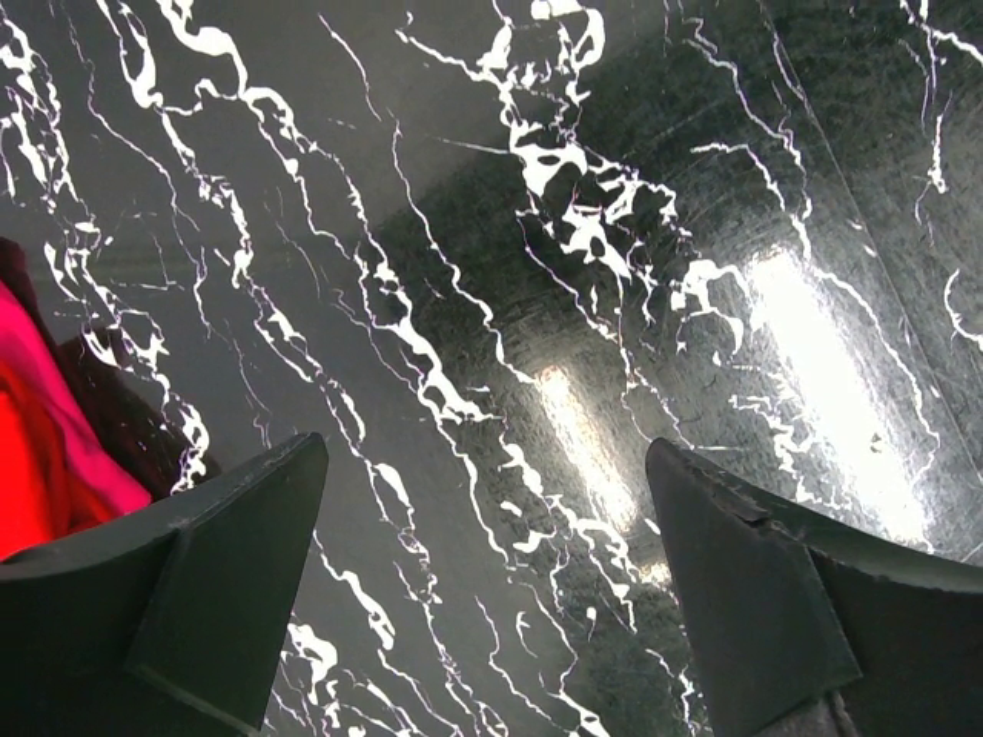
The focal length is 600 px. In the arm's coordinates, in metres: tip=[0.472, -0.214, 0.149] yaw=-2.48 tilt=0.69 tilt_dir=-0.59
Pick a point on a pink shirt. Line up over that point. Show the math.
Pink shirt: at (31, 361)
Where the gripper would land: (562, 356)
Error right in the image ≈ -0.315 m
Error up in the image ≈ -0.020 m
Image right, in the arm's axes = (cos(yaw), sin(yaw)) = (cos(-2.48), sin(-2.48)) = (-0.789, -0.614)
Image up, in the arm's axes = (-sin(yaw), cos(yaw)) = (0.614, -0.789)
Move = error right × image right + error up × image up = -0.315 × (-0.789, -0.614) + (-0.020) × (0.614, -0.789) = (0.236, 0.209) m
Goal = tip + move = (0.472, -0.214) + (0.236, 0.209) = (0.708, -0.005) m
Distance to move = √(0.236² + 0.209²) = 0.315 m
Lined up to begin with (within 0.02 m)? 0.315 ≥ 0.02, so no
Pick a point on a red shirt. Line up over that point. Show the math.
Red shirt: at (39, 492)
Where the gripper would land: (562, 356)
Error right in the image ≈ -0.276 m
Error up in the image ≈ -0.083 m
Image right, in the arm's axes = (cos(yaw), sin(yaw)) = (cos(-2.48), sin(-2.48)) = (-0.789, -0.614)
Image up, in the arm's axes = (-sin(yaw), cos(yaw)) = (0.614, -0.789)
Move = error right × image right + error up × image up = -0.276 × (-0.789, -0.614) + (-0.083) × (0.614, -0.789) = (0.167, 0.235) m
Goal = tip + move = (0.472, -0.214) + (0.167, 0.235) = (0.639, 0.021) m
Distance to move = √(0.167² + 0.235²) = 0.288 m
Lined up to begin with (within 0.02 m)? 0.288 ≥ 0.02, so no
